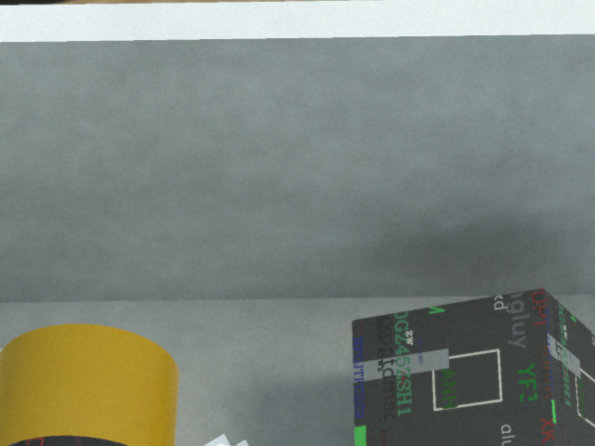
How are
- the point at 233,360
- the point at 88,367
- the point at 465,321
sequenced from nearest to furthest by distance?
the point at 88,367 < the point at 465,321 < the point at 233,360

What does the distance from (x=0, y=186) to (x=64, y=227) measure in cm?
4.1

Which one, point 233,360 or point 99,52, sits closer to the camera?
point 99,52

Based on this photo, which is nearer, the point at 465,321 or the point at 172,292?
the point at 465,321

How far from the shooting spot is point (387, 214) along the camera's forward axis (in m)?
0.617

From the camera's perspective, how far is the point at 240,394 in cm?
68.3

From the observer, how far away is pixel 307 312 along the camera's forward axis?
0.695 metres

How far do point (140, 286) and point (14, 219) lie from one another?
0.259ft

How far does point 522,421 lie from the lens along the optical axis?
588 mm

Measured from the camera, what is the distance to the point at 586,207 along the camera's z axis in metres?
0.614

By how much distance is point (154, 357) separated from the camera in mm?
574

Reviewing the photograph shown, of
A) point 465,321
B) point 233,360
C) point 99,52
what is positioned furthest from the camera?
point 233,360

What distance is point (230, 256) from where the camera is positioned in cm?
65.4

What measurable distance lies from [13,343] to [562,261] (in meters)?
0.210

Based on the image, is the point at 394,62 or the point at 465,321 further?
the point at 465,321

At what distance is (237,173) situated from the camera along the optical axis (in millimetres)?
583

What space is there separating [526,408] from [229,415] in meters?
0.137

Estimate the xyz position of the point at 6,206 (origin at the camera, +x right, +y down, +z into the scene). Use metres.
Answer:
(-0.099, -0.006, 0.607)

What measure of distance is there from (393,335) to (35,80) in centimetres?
16.9

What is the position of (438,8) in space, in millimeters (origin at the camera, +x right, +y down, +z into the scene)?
(39, -60, 499)

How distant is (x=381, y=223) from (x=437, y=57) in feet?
0.416

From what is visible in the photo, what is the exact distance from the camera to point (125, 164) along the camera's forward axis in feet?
1.887

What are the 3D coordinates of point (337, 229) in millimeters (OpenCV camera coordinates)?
(14, 2, 630)
